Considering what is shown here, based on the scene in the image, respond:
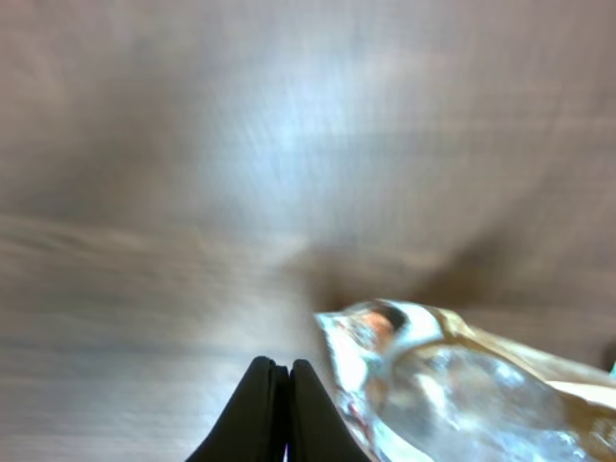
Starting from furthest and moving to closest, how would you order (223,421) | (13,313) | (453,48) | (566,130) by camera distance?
(566,130)
(453,48)
(13,313)
(223,421)

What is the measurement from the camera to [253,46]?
0.243 meters

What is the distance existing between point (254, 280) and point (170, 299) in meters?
0.054

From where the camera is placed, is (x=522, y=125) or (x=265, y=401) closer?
(x=265, y=401)

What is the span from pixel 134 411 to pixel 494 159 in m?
0.291

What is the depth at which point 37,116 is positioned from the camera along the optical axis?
22.2 centimetres

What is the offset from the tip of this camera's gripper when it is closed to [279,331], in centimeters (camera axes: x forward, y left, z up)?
(17.9, 1.2, -3.2)

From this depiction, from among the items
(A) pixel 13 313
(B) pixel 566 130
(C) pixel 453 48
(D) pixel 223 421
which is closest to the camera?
(D) pixel 223 421

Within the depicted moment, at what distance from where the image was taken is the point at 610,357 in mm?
341

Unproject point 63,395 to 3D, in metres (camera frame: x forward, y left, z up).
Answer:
(0.248, 0.152, -0.103)

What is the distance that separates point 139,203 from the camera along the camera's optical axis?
0.241 m

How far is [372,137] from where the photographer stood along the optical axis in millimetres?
269

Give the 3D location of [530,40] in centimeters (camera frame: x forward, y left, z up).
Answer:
(28.4, -14.7, 12.6)

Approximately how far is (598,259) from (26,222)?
391 mm

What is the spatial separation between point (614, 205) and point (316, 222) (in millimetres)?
226

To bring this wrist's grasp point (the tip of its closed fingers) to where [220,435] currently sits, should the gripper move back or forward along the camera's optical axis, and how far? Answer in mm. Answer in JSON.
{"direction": "back", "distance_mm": 35}

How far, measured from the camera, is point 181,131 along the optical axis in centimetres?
24.1

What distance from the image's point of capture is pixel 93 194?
0.769ft

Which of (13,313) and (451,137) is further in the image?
(451,137)

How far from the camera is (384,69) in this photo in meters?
0.264

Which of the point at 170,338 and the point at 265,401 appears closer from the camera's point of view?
the point at 265,401

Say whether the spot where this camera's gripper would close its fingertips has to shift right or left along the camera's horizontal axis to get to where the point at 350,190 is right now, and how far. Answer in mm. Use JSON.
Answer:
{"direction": "right", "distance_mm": 34}

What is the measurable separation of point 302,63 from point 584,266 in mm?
255

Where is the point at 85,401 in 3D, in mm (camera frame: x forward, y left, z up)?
(251, 140, -107)

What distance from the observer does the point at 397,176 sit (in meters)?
0.277

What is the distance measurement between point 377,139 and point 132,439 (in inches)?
9.87

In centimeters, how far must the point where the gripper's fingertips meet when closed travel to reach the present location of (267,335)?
18.2
